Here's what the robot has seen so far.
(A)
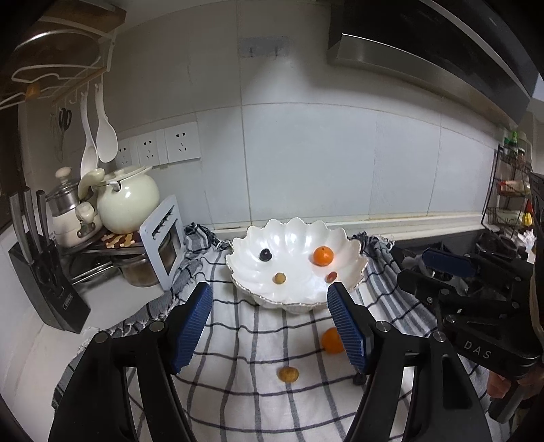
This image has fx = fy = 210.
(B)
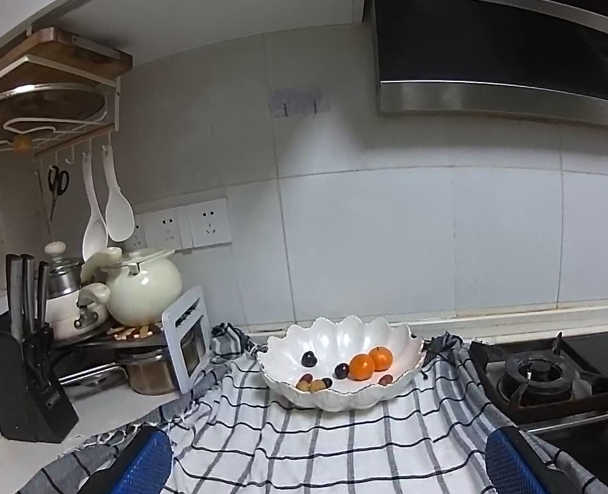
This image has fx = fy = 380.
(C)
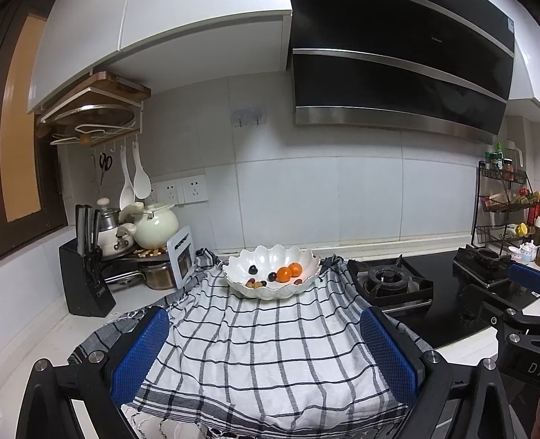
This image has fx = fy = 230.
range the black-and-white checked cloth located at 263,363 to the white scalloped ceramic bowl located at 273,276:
313 mm
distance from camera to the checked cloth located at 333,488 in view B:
385 mm
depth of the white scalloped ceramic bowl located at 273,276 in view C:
671 mm
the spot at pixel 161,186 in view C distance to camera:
763 mm
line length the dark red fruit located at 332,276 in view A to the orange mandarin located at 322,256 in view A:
56 mm
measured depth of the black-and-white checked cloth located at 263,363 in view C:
376 mm
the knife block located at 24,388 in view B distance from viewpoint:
479 mm
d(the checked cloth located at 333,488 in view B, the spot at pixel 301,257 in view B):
465 mm
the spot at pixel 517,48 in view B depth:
509 mm
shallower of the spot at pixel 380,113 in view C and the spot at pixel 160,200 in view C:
The spot at pixel 380,113 in view C
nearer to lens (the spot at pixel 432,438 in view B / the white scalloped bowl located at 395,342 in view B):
The spot at pixel 432,438 in view B
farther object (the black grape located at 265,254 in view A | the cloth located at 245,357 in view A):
The black grape
